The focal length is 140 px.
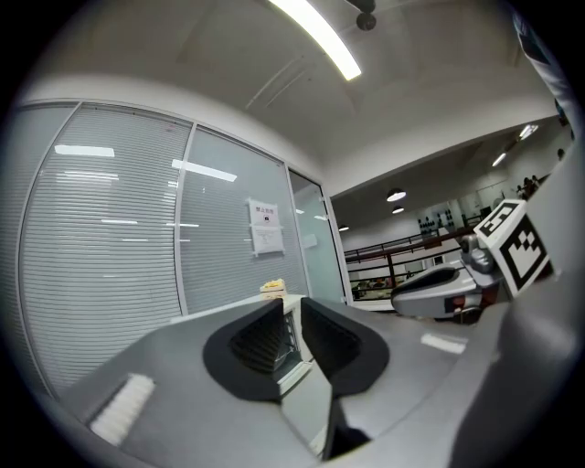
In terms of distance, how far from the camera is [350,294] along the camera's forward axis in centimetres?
199.6

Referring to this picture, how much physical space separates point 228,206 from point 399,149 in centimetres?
241.5

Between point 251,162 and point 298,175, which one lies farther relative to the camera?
point 298,175

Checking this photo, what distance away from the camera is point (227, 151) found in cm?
104.7

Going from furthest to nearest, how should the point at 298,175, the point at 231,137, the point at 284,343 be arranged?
the point at 298,175, the point at 231,137, the point at 284,343

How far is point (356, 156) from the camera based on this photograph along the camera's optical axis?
81.52 inches

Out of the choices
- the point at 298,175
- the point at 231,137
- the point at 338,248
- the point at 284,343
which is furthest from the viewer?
the point at 338,248

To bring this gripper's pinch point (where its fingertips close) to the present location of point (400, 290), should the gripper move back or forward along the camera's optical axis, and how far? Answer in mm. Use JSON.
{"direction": "forward", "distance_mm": 28}

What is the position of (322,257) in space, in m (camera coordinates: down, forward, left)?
(0.351, 1.855, -0.374)

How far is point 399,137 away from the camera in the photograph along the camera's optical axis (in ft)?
5.130

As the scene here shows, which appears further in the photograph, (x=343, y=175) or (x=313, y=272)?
(x=343, y=175)

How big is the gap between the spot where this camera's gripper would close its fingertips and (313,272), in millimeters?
1572

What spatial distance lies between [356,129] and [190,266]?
3.026 m

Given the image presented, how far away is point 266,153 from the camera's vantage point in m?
1.402

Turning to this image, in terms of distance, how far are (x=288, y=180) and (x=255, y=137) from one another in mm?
639

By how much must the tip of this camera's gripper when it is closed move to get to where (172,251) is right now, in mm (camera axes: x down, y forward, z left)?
(56, 488, 678)

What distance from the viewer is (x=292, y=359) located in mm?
398

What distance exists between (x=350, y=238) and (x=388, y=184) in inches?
95.42

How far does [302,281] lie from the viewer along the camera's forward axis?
51.95 inches

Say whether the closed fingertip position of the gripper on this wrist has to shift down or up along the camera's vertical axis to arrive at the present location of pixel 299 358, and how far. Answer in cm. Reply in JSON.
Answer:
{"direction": "down", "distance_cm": 39.5}

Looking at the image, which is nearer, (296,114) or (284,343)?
(284,343)

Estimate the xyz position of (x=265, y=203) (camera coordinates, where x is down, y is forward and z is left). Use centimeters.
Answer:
(-26.5, 123.6, 27.3)

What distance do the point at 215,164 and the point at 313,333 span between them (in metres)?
1.225

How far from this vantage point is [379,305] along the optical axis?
1878 millimetres

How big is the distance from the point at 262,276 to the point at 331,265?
1.269m

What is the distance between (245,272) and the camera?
0.909 metres

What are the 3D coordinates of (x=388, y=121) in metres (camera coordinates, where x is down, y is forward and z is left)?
(-1.854, 1.642, -1.564)
